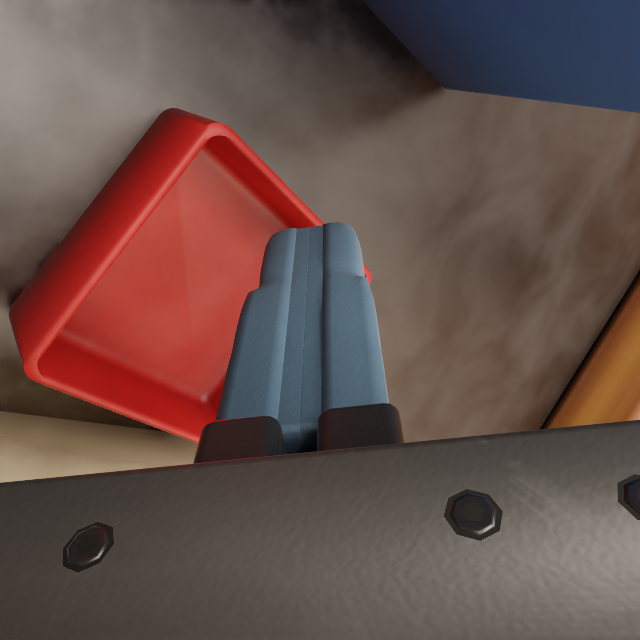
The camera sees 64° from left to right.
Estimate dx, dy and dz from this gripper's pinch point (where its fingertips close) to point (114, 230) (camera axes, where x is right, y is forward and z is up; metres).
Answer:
(-0.044, -0.008, 0.005)

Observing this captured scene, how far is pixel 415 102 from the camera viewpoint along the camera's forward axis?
175 mm

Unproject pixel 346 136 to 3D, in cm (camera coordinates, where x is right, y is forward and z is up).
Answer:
(0.9, 16.5, 5.9)

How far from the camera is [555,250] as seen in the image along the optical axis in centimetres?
26.5

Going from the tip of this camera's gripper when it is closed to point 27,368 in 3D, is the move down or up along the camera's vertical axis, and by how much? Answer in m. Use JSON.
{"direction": "down", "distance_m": 0.024}

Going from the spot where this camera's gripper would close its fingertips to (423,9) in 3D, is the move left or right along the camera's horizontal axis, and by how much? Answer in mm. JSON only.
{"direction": "right", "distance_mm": 28}

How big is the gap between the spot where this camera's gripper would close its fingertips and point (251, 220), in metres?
0.043

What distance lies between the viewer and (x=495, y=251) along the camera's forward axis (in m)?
0.237

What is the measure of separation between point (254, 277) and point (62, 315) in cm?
6.6

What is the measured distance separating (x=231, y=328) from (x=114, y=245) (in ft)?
0.208

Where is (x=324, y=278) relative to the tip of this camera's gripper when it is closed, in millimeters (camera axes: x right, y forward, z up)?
(2, -26, -6)

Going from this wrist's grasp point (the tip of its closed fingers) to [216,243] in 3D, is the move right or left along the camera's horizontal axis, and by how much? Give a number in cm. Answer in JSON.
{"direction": "left", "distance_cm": 3.0}

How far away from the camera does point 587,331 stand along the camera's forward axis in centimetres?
32.8

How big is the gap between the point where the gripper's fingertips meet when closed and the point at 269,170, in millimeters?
24

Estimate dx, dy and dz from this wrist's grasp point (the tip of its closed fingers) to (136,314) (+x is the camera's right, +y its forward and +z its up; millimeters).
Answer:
(-52, 27, -12)

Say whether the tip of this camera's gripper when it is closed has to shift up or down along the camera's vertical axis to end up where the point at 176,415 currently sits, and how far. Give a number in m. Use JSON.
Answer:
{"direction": "down", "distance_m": 0.041}

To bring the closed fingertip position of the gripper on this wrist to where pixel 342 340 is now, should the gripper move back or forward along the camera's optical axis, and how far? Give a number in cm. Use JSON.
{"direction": "back", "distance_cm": 4.2}

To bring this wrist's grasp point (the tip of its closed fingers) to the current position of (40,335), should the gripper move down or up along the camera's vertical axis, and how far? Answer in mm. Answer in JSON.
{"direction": "down", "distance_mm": 17}

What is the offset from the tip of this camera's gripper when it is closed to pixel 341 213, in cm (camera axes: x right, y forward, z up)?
(0.8, 5.7, 2.3)

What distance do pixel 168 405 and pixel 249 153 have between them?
0.076 meters
